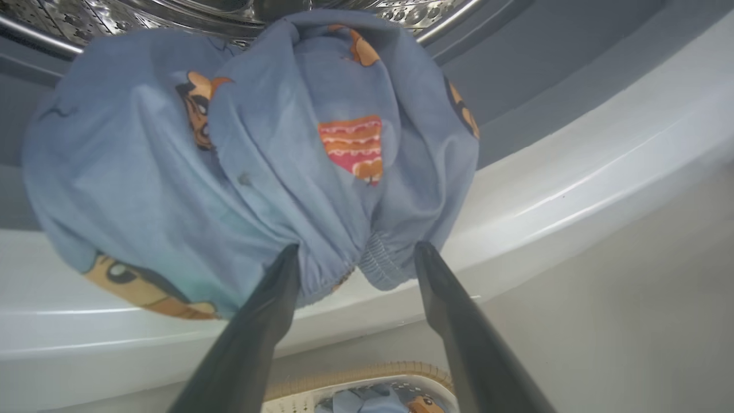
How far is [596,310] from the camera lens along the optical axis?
473 millimetres

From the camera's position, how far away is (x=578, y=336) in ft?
1.445

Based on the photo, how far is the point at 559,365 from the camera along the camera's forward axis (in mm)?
411

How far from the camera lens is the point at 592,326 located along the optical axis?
45.5 centimetres

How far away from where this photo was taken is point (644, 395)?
401mm

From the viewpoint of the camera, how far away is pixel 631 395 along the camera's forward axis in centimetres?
39.9

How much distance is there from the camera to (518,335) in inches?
16.79

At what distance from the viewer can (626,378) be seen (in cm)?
41.2

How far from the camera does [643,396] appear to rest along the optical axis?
39.9cm
